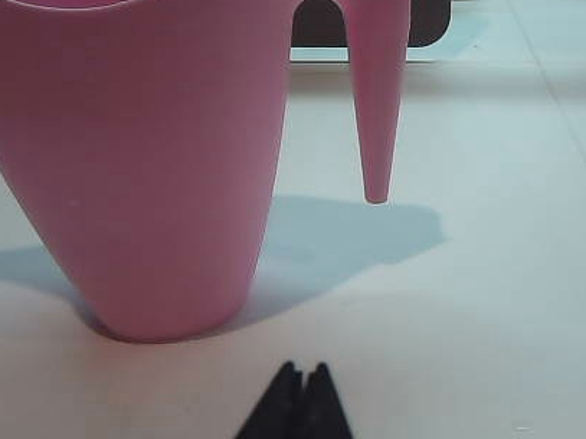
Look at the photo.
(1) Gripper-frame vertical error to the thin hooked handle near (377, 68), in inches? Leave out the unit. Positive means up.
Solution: -2.3
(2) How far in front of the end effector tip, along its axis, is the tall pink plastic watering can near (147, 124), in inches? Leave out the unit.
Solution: 6.5
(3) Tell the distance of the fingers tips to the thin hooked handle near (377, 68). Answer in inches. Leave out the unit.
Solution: 9.4
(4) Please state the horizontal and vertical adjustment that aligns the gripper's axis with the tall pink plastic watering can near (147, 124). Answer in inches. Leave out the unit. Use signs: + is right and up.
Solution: [-3.3, -2.1]
